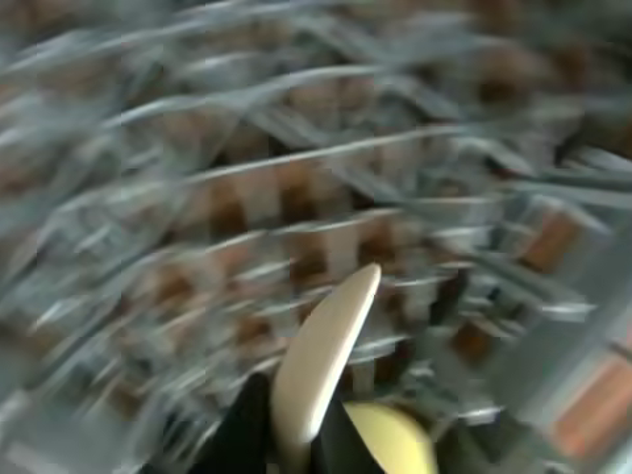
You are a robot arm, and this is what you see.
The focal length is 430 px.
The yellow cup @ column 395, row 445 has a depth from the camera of 8.4 inches.
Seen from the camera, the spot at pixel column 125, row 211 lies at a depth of 9.0 inches.
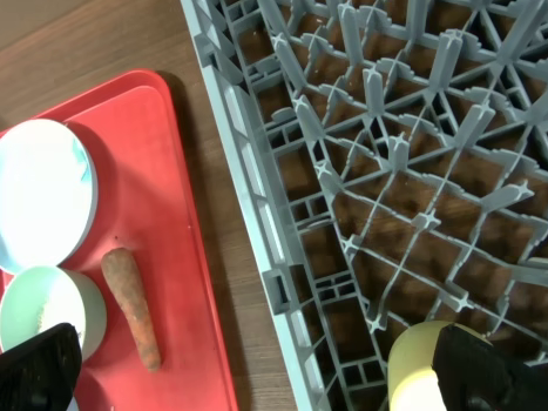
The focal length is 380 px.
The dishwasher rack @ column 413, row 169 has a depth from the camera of 12.9 inches.
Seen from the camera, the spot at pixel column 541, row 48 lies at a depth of 11.9 inches.
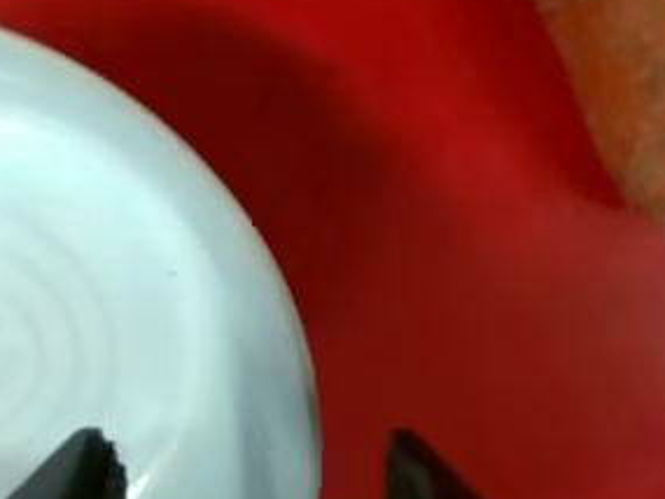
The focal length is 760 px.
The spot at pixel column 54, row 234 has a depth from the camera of 4.8 inches.
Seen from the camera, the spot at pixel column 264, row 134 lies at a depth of 5.5 inches.
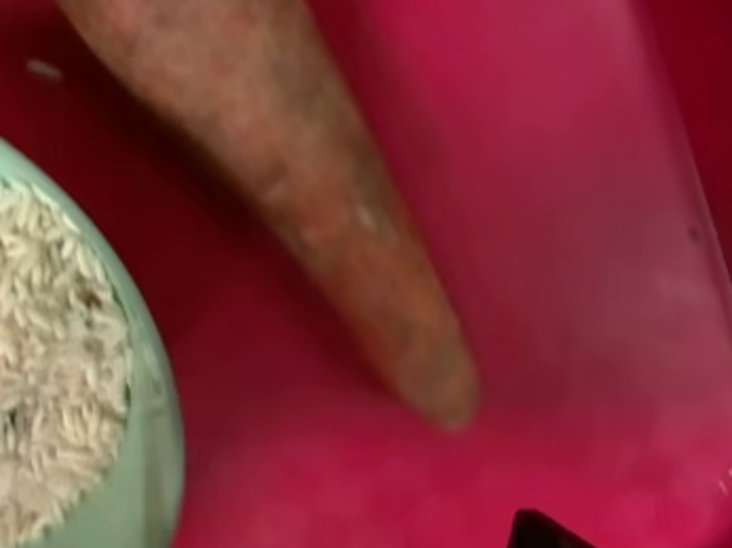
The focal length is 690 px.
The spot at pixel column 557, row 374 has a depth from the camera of 6.6 inches.
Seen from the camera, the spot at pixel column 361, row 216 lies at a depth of 4.9 inches.
